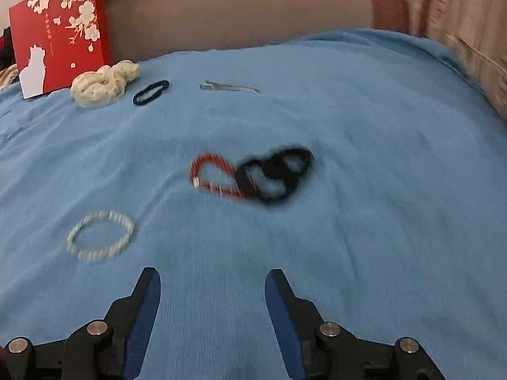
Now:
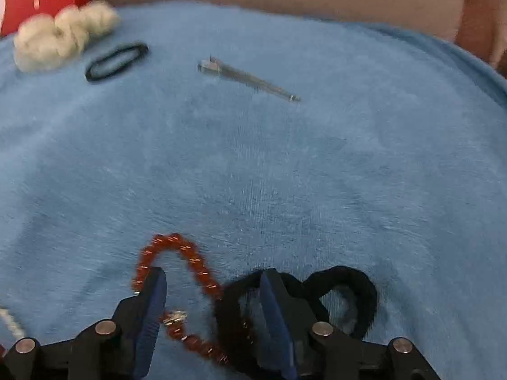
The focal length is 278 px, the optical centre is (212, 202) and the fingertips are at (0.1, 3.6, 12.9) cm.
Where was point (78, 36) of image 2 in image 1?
[120, 81]
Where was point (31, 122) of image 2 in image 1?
[106, 130]
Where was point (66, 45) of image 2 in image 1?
[113, 88]
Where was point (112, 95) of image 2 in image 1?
[155, 108]
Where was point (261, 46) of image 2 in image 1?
[236, 69]
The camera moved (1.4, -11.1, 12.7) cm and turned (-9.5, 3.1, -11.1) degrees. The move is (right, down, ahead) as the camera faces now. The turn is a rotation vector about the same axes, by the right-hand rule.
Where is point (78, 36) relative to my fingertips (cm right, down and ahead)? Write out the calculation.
Same point in image 1: (120, 81)
Lens distortion: too large to triangulate
Estimated depth ≈ 21.5 cm
Right of the camera ≈ -13.2 cm
Down from the camera ≈ -16.5 cm
From the fingertips = (right, down, depth) - fingertips = (-13.2, -16.5, 21.5) - (0.1, 3.6, 12.9) = (-13.3, -20.1, 8.6) cm
If I closed now, would that point be between the fingertips? no
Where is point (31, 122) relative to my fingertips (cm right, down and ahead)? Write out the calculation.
Same point in image 1: (106, 130)
Lens distortion: too large to triangulate
Estimated depth ≈ 18.1 cm
Right of the camera ≈ -14.5 cm
Down from the camera ≈ -6.4 cm
From the fingertips = (right, down, depth) - fingertips = (-14.5, -6.4, 18.1) - (0.1, 3.6, 12.9) = (-14.6, -10.0, 5.2) cm
If I closed now, would that point be between the fingertips? no
